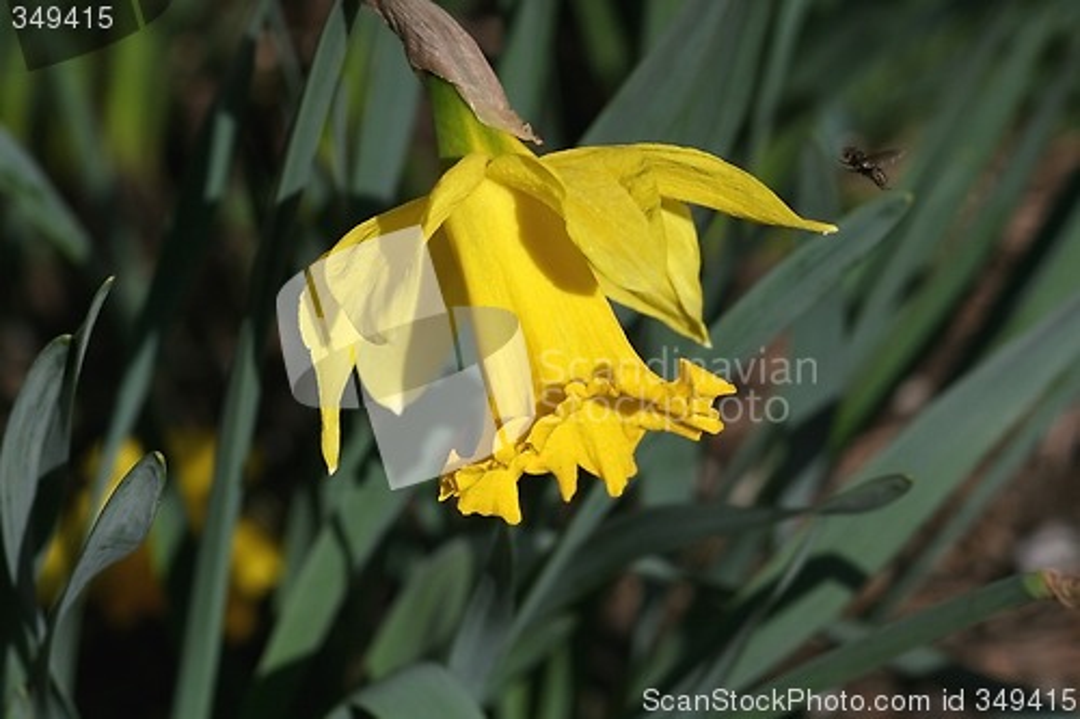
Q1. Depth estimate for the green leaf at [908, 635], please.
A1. 42.1 cm, roughly.

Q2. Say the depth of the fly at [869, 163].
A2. It's roughly 42.4 cm from the lens.

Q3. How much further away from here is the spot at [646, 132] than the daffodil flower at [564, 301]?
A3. I'd say 7.0 cm.

